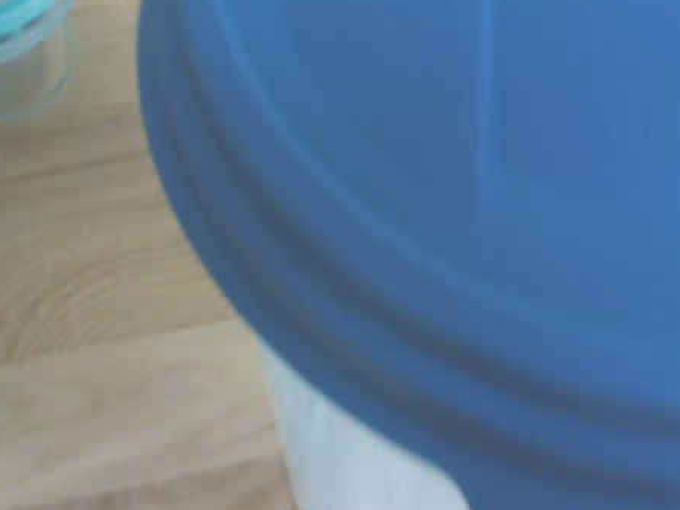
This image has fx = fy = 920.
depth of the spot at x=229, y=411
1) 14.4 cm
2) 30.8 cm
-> 2)
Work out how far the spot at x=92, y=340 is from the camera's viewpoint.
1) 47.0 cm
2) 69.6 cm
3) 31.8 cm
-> 3)
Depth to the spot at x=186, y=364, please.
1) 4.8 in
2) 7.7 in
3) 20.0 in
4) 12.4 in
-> 4)
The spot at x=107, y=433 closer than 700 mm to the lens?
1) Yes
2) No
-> 1)
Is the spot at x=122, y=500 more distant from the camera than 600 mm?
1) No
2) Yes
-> 1)
